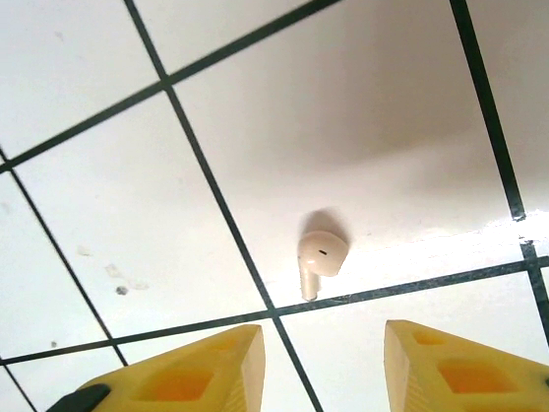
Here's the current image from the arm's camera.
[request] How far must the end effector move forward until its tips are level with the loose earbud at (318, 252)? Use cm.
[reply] about 4.6cm
